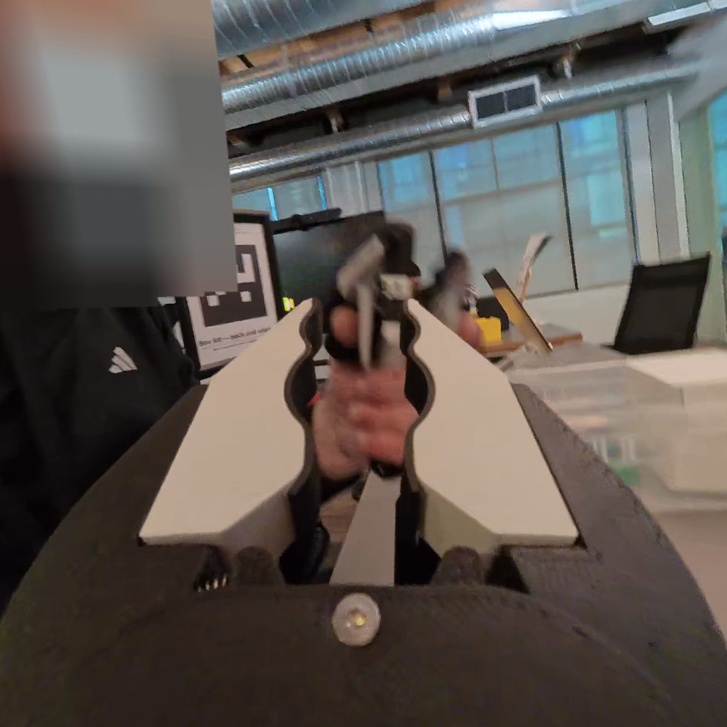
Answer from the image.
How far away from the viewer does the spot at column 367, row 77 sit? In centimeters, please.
approximately 313.1 centimeters
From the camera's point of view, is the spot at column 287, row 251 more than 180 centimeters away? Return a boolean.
true
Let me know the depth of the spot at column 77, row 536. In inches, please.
approximately 2.5 inches
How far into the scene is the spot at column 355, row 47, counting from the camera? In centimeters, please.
approximately 291.5 centimeters
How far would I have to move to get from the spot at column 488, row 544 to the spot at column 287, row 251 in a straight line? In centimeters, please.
approximately 436.2 centimeters
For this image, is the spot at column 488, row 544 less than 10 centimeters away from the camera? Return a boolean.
true
